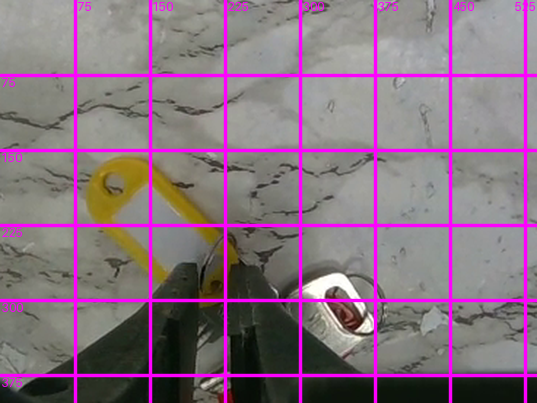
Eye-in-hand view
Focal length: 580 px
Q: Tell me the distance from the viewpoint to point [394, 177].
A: 16 cm.
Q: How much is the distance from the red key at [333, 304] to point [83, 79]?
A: 9 cm.
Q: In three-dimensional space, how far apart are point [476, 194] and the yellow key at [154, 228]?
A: 9 cm.
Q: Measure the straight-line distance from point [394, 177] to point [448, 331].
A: 5 cm.
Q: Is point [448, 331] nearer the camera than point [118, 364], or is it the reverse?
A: Point [118, 364].
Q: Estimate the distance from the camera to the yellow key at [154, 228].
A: 16 cm.
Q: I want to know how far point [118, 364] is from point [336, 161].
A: 9 cm.
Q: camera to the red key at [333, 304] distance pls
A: 16 cm.
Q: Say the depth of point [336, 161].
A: 16 cm.
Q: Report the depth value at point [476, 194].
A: 16 cm.
